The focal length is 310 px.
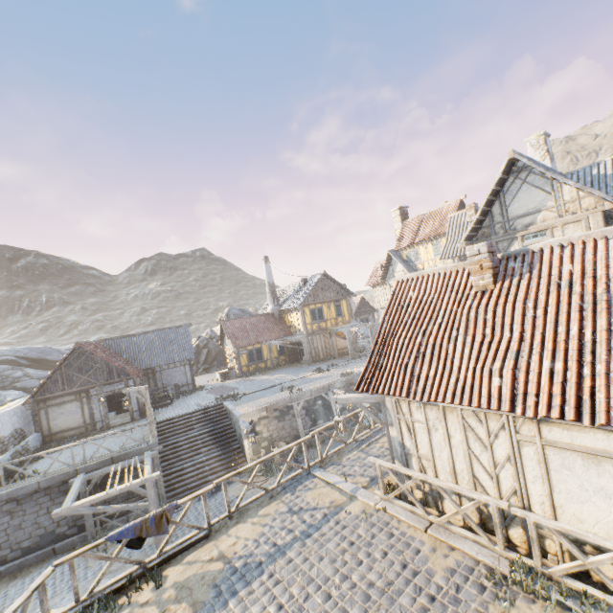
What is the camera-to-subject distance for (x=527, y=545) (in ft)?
19.3

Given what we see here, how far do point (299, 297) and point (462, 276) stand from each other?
76.0 ft

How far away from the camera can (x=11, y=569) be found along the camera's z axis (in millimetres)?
12953

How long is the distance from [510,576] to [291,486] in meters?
6.02

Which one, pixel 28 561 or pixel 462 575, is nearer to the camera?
pixel 462 575

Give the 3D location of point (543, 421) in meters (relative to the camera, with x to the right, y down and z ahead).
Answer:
(4.20, 2.04, 5.43)

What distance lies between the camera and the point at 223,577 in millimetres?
6801

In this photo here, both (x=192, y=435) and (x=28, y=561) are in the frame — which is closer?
(x=28, y=561)

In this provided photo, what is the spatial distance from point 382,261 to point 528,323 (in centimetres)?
3354

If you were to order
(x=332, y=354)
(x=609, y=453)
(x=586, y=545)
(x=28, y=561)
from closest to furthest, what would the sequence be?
(x=609, y=453)
(x=586, y=545)
(x=28, y=561)
(x=332, y=354)

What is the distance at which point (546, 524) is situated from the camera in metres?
5.31

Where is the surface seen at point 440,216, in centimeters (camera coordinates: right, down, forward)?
(1267, -849, 2906)

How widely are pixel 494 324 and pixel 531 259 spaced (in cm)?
193

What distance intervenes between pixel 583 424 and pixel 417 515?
14.8 feet

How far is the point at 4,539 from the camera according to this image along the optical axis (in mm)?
13195

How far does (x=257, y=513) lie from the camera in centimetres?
878

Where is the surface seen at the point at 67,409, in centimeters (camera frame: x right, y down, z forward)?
(-1517, 654, 1945)

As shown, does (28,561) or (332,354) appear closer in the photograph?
(28,561)

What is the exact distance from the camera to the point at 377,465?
8258 mm

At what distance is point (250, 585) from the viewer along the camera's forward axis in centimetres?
646

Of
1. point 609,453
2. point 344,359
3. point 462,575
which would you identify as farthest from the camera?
point 344,359

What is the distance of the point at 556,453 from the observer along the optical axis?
5340 millimetres

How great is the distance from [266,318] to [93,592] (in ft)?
90.3
